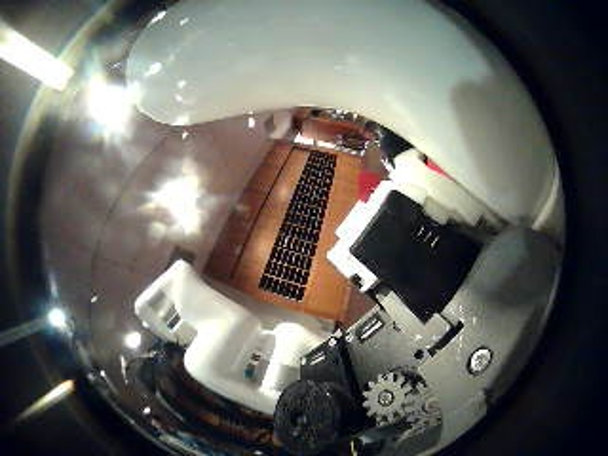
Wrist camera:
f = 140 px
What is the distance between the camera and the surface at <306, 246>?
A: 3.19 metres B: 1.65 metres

A

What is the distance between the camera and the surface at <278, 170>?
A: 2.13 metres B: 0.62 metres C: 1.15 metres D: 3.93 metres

D

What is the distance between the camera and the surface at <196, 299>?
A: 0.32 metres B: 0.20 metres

B

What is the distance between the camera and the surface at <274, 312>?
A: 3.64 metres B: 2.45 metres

B

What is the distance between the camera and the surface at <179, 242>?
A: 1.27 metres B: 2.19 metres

B

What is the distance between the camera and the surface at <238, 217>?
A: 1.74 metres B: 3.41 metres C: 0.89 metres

B

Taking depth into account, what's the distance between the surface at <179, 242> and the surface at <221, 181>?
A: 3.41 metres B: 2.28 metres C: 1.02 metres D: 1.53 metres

D

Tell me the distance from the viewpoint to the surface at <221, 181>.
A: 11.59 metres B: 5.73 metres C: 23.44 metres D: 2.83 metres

D

